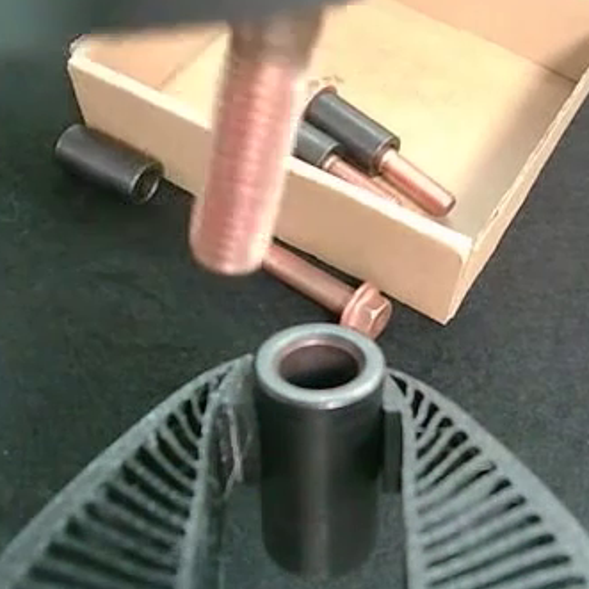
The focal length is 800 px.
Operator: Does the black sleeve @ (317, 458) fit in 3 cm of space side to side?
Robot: yes
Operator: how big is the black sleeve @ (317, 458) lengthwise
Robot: around 4.1 cm
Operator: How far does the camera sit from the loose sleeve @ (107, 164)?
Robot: around 28.3 cm
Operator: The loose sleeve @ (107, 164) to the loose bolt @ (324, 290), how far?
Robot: around 9.1 cm
